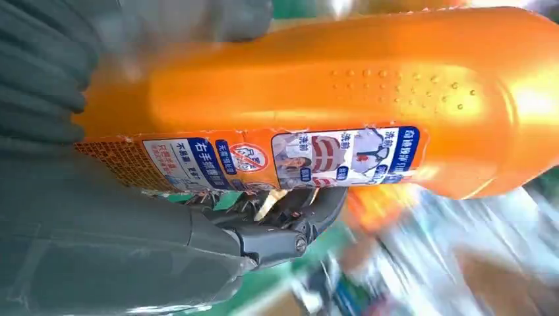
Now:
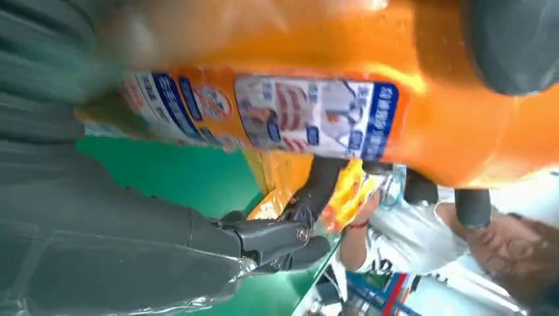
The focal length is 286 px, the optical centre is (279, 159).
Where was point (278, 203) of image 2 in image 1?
hidden
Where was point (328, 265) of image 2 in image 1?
[330, 261]
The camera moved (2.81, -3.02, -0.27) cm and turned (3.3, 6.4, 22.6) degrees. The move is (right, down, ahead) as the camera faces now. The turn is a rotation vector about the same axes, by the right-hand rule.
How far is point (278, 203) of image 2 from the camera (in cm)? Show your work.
Same point in image 1: hidden, so can't triangulate
Depth ≈ 48.6 cm
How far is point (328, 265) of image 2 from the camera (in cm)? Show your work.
Same point in image 1: (330, 261)
Lens distortion: small
Without the rotation = (330, 261) rotated by (-3.3, -6.4, -22.6) degrees = (337, 256)
Shift in x = 337 − 328 = 9 px, too small to triangulate
Depth ≈ 88.7 cm
